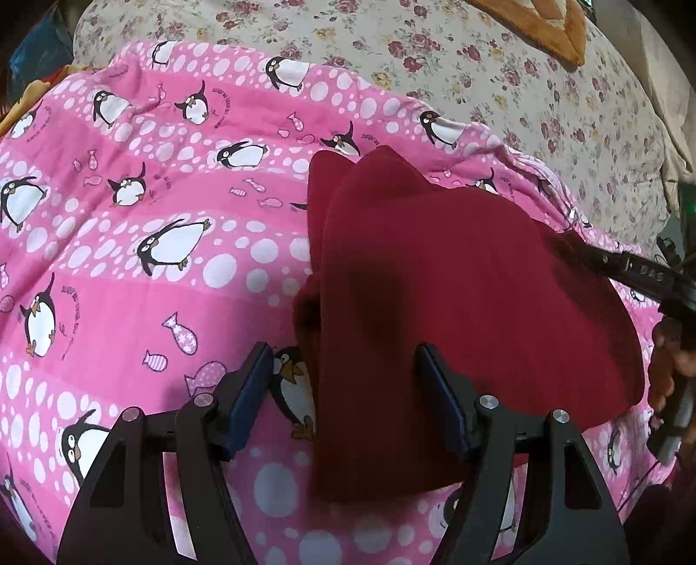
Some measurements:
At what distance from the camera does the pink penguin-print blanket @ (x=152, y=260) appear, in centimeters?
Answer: 13.2 cm.
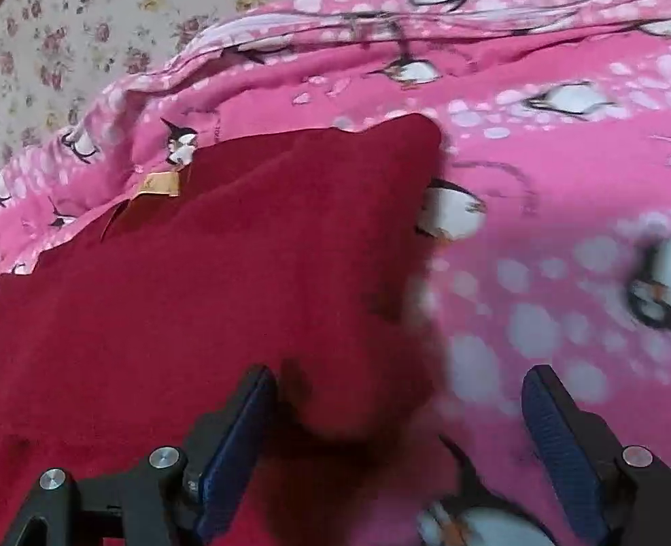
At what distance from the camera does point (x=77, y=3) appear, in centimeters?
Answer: 29.0 cm.
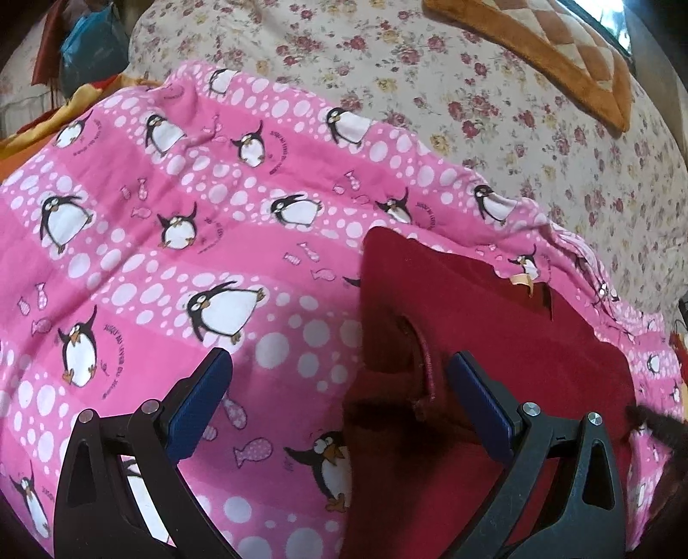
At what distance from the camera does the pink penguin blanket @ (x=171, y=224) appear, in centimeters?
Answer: 20.6 cm.
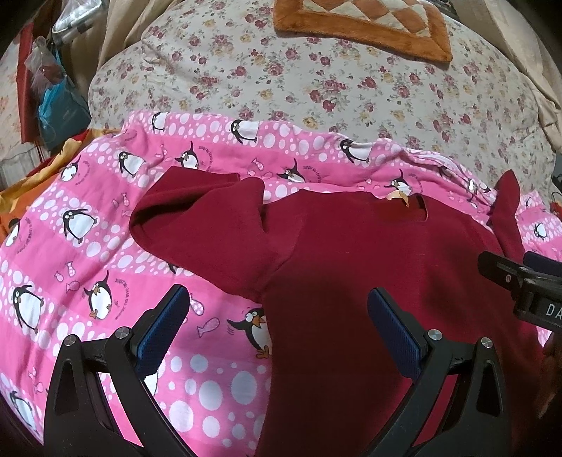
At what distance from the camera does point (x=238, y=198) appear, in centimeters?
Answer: 22.2 cm.
